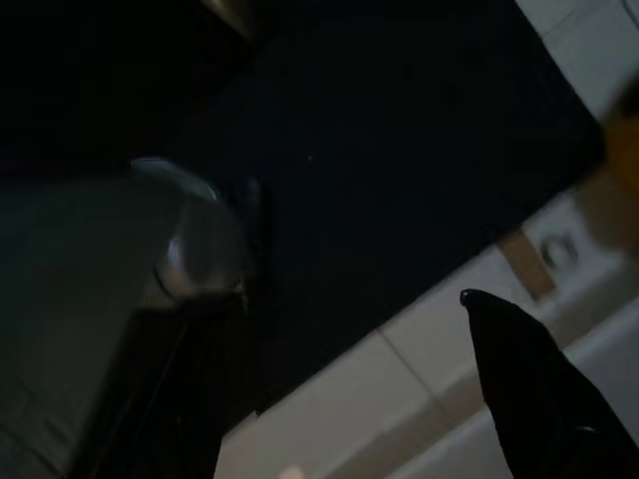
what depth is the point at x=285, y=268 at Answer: Roughly 62.2 cm.
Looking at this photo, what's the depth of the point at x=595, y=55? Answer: Around 57.8 cm.
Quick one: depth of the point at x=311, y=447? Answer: That's 66.0 cm.
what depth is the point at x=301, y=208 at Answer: Roughly 60.8 cm from the viewpoint.
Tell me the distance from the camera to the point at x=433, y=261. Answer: Estimated at 61.5 cm.
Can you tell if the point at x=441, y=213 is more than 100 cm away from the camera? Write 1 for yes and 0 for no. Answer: 0
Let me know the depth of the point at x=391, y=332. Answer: The depth is 63.3 cm.
